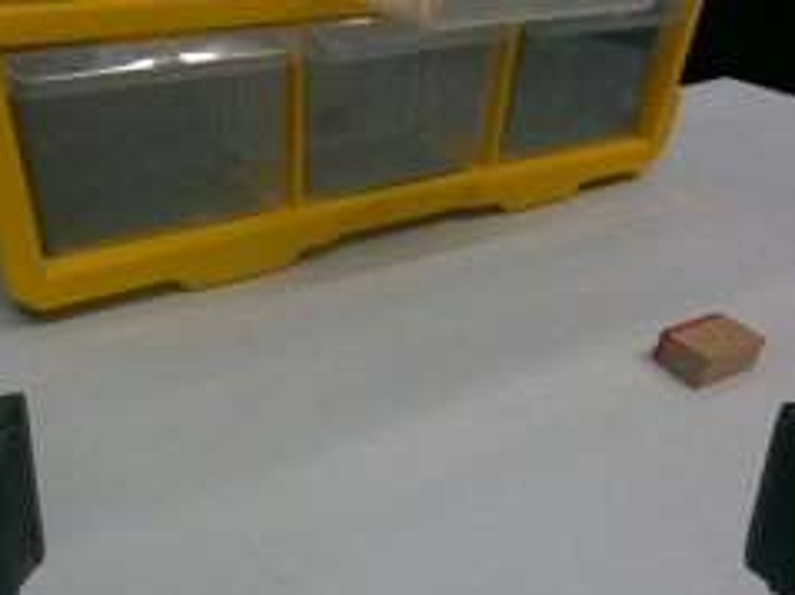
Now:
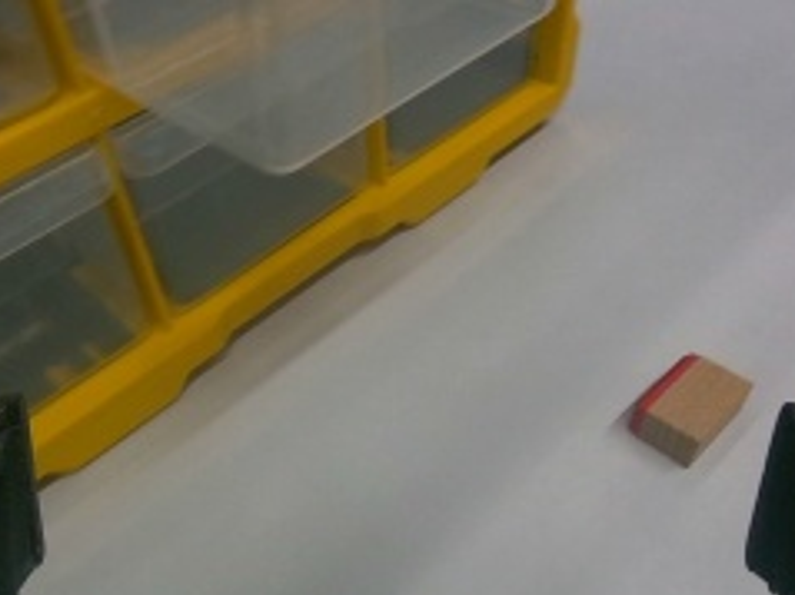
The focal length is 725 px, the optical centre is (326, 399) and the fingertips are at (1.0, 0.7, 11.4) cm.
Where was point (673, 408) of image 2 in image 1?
[693, 337]
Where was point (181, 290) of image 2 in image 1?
[314, 185]
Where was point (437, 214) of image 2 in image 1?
[527, 210]
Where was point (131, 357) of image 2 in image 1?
[261, 218]
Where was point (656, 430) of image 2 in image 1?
[676, 354]
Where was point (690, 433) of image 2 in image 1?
[704, 354]
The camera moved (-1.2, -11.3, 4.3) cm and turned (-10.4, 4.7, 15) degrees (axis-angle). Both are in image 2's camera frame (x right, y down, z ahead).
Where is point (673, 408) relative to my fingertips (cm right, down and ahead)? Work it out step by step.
Match in image 1: (693, 337)
Lens distortion: small
With the camera's turn undone = (693, 337) rotated by (10.4, -4.7, -15) degrees = (590, 120)
Shift in y = 120 - 408 = -288 px
Pixels from centre = 120 - 399 = -279 px
Depth = (focal length × move down - pixels from centre × move ahead) / shift = (725 × (-11.3) - (-279) × 4.3) / (-288) = (-8192.5 - (-1199.7)) / (-288) = -6992.8 / (-288) = 24.3 cm
Right of the camera = (x - centre x) × depth / focal length = (673 - 326) × 24.3 / 725 = 11.6 cm
Down from the camera = (y - centre y) × depth / focal length = (408 - 399) × 24.3 / 725 = 0.3 cm
Offset = (right, down, depth) - fingertips = (11.6, 0.3, 24.3) - (1.0, 0.7, 11.4) = (10.6, -0.4, 12.9) cm
Between the fingers? no
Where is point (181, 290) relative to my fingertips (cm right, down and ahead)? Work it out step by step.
Match in image 1: (314, 185)
Lens distortion: small
With the camera's turn undone = (314, 185) rotated by (10.4, -4.7, -15) degrees = (174, 51)
Shift in y = 51 - 290 = -239 px
Pixels from centre = 51 - 399 = -348 px
Depth = (focal length × move down - pixels from centre × move ahead) / shift = (725 × (-11.3) - (-348) × 4.3) / (-239) = (-8192.5 - (-1496.4)) / (-239) = -6696.1 / (-239) = 28.0 cm
Right of the camera = (x - centre x) × depth / focal length = (181 - 326) × 28.0 / 725 = -5.6 cm
Down from the camera = (y - centre y) × depth / focal length = (290 - 399) × 28.0 / 725 = -4.2 cm
Offset = (right, down, depth) - fingertips = (-5.6, -4.2, 28.0) - (1.0, 0.7, 11.4) = (-6.6, -4.9, 16.6) cm
Between the fingers? no
